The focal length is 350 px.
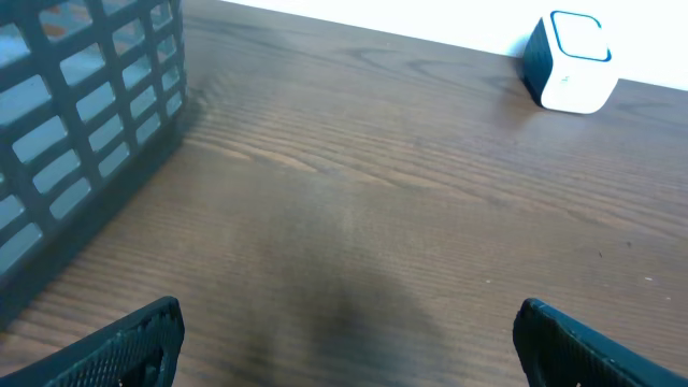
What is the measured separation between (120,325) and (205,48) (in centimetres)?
44.1

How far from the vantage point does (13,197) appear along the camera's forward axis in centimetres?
16.5

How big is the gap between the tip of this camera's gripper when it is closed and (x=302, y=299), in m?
0.145

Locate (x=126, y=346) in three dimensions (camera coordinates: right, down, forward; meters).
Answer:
(-0.048, 0.033, 0.075)

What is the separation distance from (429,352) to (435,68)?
0.394 meters

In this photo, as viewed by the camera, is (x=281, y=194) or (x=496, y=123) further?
(x=496, y=123)

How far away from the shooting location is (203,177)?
0.959ft

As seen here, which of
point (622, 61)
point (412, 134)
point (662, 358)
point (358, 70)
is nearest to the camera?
point (662, 358)

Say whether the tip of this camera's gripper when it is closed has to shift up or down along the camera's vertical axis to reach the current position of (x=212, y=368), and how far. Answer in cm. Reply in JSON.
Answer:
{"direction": "down", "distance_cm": 6.6}

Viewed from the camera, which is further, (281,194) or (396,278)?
(281,194)

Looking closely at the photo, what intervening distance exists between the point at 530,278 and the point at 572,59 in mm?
299

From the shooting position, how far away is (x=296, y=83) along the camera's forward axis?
16.23 inches

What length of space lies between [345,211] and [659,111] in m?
0.515

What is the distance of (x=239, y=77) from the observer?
404mm

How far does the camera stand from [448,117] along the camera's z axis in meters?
0.409

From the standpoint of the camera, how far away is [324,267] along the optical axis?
25.2cm

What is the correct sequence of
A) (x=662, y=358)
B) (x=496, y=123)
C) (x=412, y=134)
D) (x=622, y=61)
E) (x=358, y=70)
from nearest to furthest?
(x=662, y=358)
(x=412, y=134)
(x=496, y=123)
(x=358, y=70)
(x=622, y=61)

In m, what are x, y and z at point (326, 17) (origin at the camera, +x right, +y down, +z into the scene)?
(-0.033, -0.282, 0.557)

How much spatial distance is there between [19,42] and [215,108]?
8.61 inches

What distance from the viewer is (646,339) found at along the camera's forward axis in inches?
9.79

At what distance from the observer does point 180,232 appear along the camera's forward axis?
254mm

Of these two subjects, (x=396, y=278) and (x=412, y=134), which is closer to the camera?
(x=396, y=278)

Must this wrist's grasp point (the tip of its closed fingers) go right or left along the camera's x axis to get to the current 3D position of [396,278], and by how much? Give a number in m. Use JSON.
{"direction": "right", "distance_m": 0.037}

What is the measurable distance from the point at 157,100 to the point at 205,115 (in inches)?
3.99

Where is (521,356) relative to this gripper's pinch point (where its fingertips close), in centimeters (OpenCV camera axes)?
(4.8, 1.0, -0.2)

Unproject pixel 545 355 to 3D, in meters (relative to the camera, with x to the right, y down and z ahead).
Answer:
(0.047, 0.038, 0.081)

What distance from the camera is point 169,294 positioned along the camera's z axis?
0.223 meters
